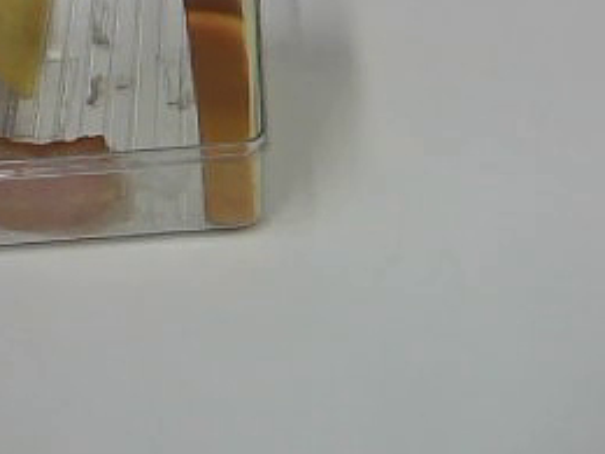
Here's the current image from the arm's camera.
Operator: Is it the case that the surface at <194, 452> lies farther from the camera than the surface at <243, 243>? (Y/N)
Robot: N.
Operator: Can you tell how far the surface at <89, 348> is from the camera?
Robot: 16.6 inches.
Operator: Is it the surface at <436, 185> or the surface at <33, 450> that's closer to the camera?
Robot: The surface at <33, 450>.
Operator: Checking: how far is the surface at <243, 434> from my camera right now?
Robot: 15.5 inches.
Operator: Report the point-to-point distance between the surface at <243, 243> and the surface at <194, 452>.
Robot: 3.8 inches.
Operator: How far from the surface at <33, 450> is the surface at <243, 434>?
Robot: 2.8 inches.
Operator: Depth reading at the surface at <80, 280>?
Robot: 17.5 inches.
